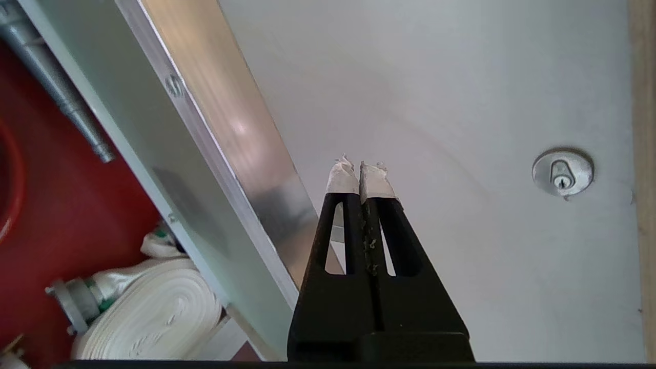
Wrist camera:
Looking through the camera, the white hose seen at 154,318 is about 64 cm away.
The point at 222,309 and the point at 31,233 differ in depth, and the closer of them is the point at 31,233.
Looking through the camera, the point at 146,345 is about 63 cm away.
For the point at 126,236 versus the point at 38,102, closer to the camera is the point at 38,102.
